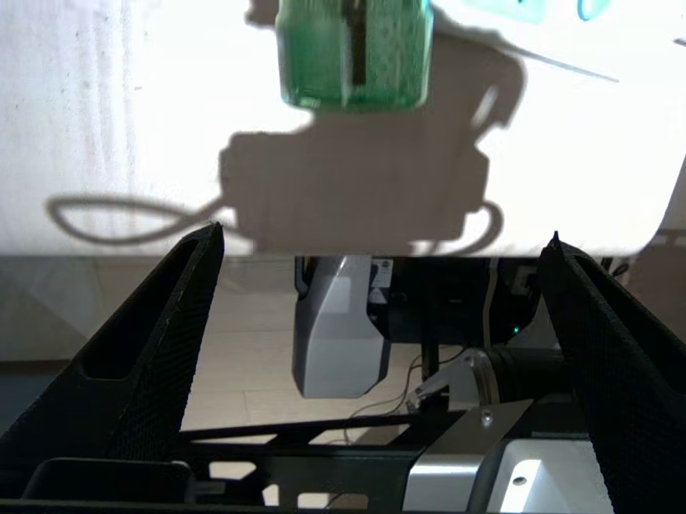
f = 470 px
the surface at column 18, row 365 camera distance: 120.4 centimeters
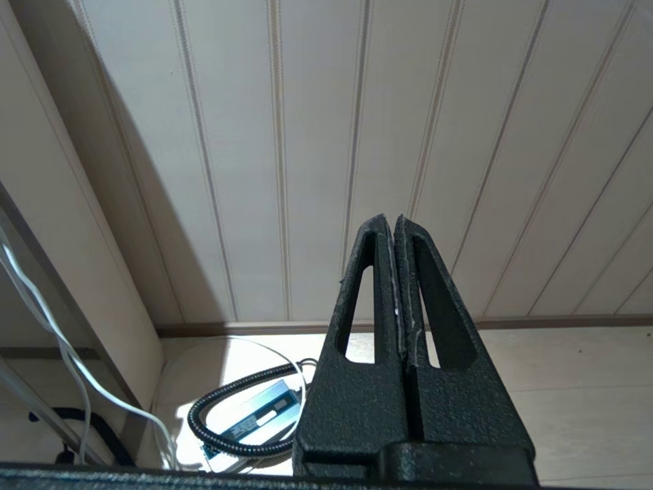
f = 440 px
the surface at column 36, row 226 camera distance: 59.1 centimeters
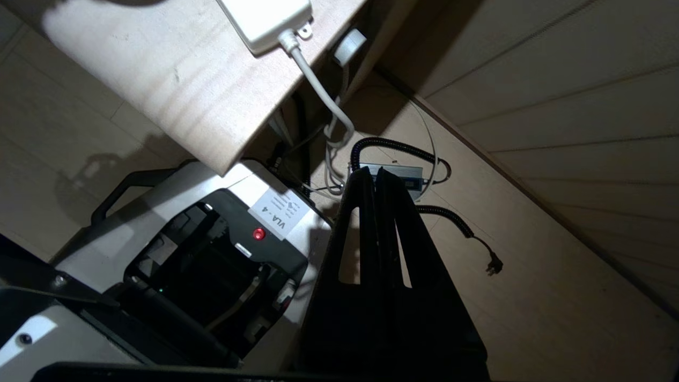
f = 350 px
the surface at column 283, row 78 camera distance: 25.2 centimeters
